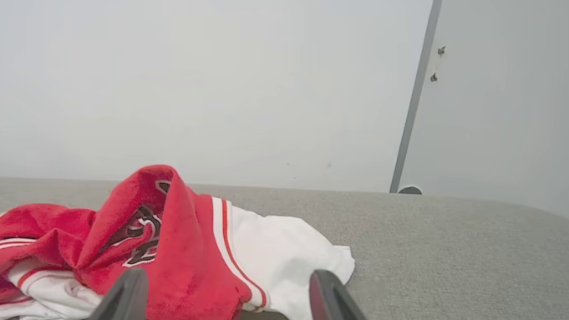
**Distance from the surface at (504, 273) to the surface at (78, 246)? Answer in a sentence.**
From the surface at (78, 246) to the surface at (504, 273) it is 32.4 cm.

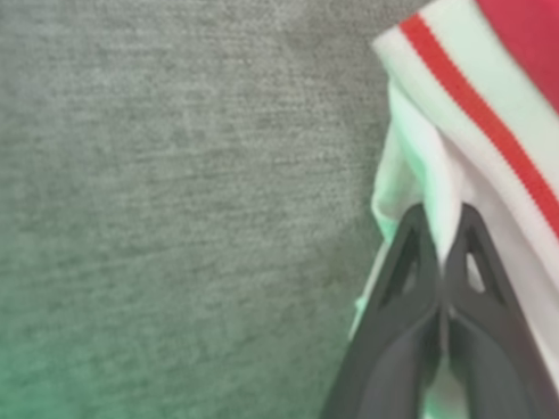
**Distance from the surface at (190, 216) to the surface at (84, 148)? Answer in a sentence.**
From the surface at (84, 148) to the surface at (190, 216) it is 2.0 cm.

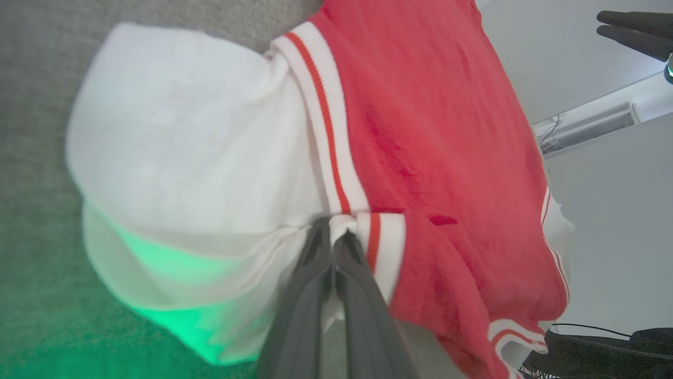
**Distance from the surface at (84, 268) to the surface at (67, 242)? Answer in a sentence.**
From the surface at (67, 242) to the surface at (84, 268) it is 0.7 cm.

